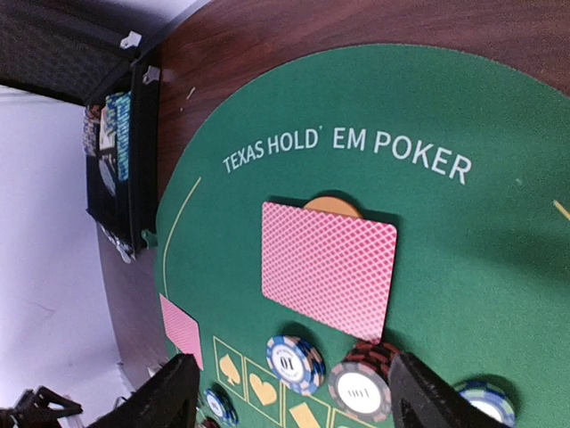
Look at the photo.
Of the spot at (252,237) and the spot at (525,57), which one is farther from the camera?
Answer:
The spot at (252,237)
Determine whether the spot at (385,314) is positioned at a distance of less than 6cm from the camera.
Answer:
No
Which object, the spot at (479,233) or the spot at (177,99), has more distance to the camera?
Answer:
The spot at (177,99)
